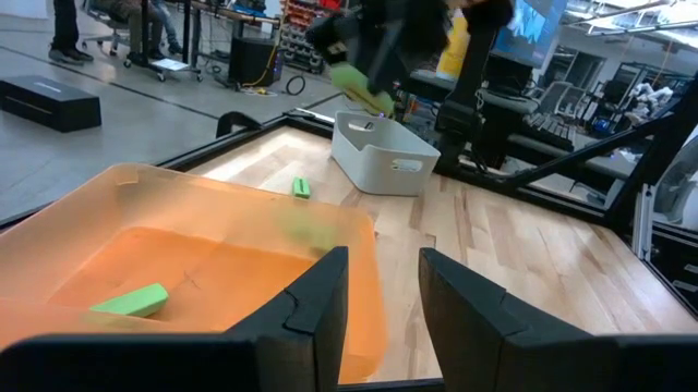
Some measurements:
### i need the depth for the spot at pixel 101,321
About 0.208 m.

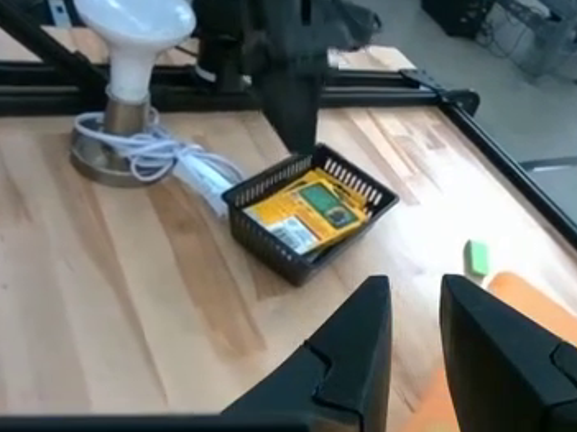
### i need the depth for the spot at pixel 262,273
About 0.508 m.

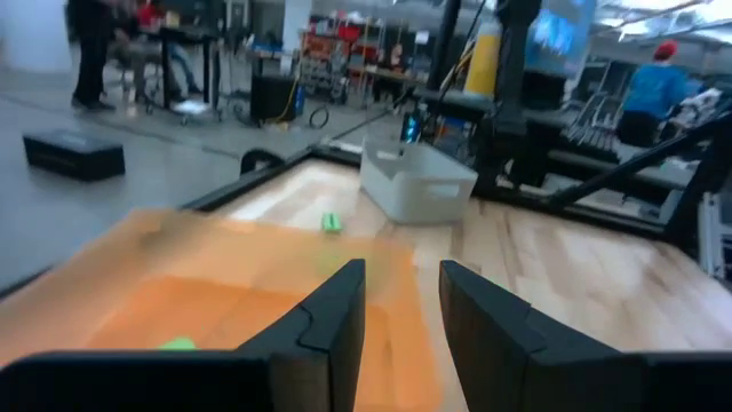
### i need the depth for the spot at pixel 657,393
About 0.036 m.

